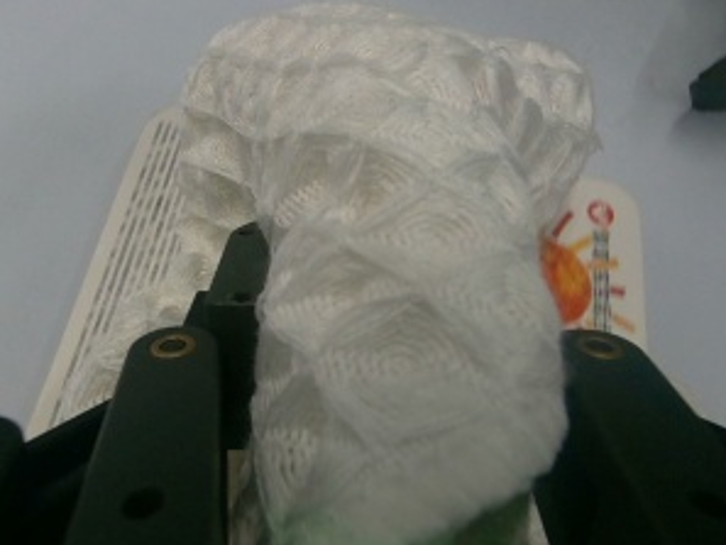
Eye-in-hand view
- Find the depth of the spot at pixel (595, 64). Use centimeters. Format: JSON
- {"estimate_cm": 17.0}
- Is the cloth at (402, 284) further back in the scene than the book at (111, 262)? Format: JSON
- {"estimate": false}
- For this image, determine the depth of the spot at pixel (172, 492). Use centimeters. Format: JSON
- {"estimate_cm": 5.2}
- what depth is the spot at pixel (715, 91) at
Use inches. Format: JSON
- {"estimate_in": 6.0}
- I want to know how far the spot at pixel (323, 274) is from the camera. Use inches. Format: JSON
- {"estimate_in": 2.7}
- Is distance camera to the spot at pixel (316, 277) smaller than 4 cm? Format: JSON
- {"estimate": false}
